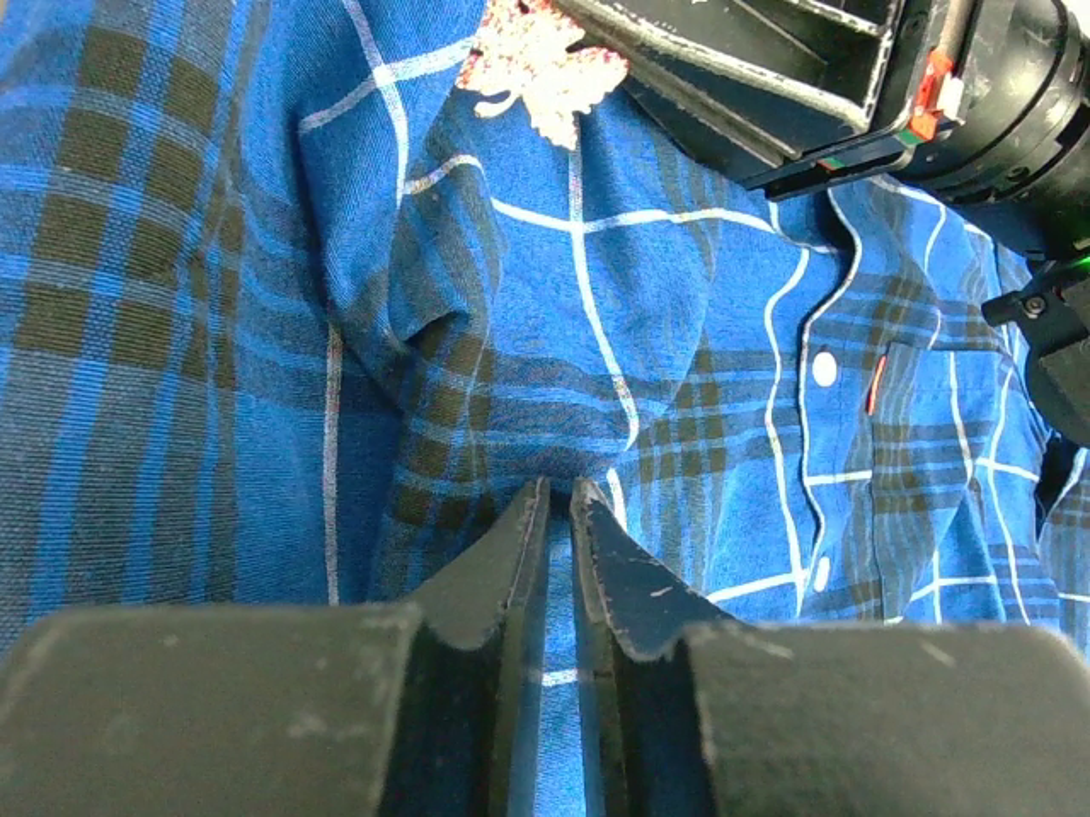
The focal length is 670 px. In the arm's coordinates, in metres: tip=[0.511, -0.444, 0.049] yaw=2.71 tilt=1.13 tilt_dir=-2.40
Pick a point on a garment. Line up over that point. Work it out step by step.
Garment: pixel (562, 307)
Going straight down, the gripper lands at: (557, 495)
Error right in the image ≈ 0.004 m
Error up in the image ≈ 0.045 m
Image right, in the arm's axes = (cos(yaw), sin(yaw)) = (cos(2.71), sin(2.71)) = (-0.908, 0.418)
Image up, in the arm's axes = (-sin(yaw), cos(yaw)) = (-0.418, -0.908)
Move = error right · image right + error up · image up = 0.004 · (-0.908, 0.418) + 0.045 · (-0.418, -0.908) = (-0.022, -0.039) m
New position = tip + move = (0.511, -0.444) + (-0.022, -0.039) = (0.489, -0.483) m
Distance to move = √((-0.022)² + (-0.039)²) = 0.045 m
Lined up to begin with (within 0.02 m)? 0.045 ≥ 0.02, so no
